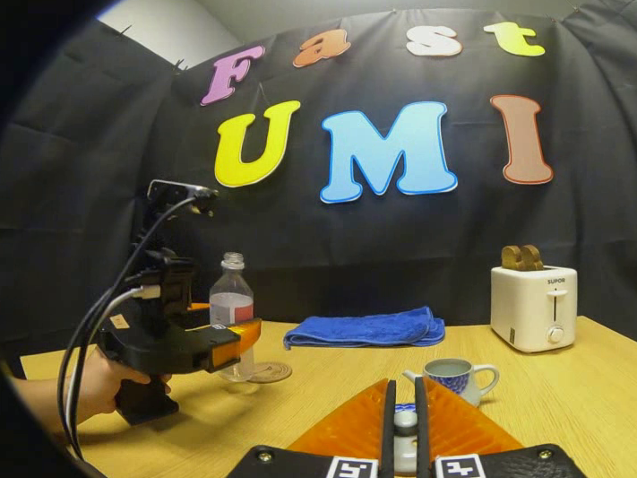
Relative to the camera, the folded blue cloth @ (365, 328) sits at a depth of 59 cm.
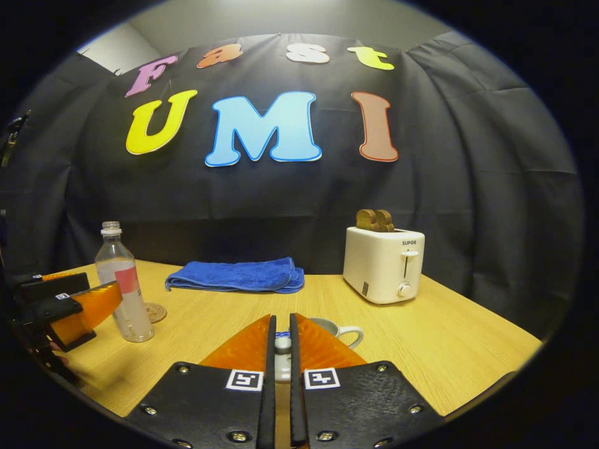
Relative to the camera, the point at (381, 155) sits at a depth of 59 cm.
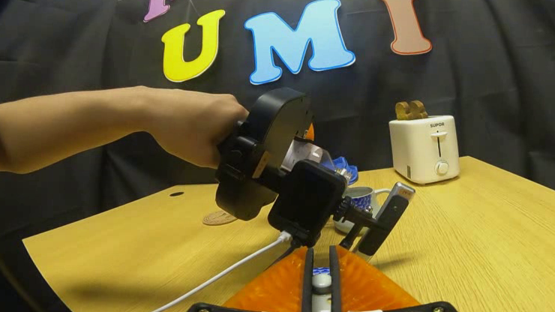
Relative to the camera, the point at (368, 19) sits at a depth of 64 cm.
